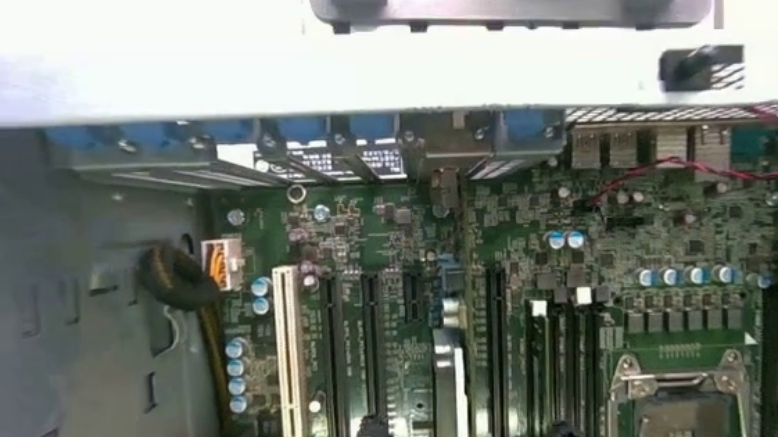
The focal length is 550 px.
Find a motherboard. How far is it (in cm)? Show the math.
Position in the image: (584, 289)
Edge pixels: (229, 388), (765, 334)
Apparent size = sqrt((765 - 229)^2 + (388 - 334)^2) = 539 px
True size ≈ 27.5 cm
Distance = focal length * true size / apparent size = 550 * 27.5 / 539 = 28.1 cm
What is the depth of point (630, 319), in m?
0.274
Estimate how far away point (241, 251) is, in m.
0.268
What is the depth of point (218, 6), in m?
0.280
